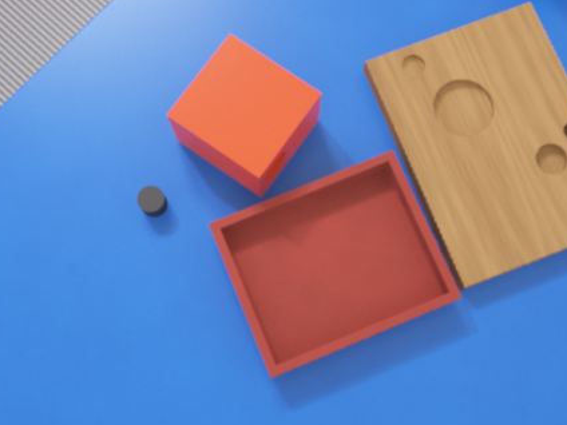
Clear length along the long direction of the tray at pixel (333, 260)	118mm
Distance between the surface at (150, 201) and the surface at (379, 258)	155mm
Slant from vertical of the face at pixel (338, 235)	90°
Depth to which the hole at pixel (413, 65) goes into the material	3mm
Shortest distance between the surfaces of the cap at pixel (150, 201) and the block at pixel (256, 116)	36mm
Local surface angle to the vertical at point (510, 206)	90°
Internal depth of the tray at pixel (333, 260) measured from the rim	16mm
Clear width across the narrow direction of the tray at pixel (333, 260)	94mm
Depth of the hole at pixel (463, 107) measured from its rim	5mm
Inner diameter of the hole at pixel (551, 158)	22mm
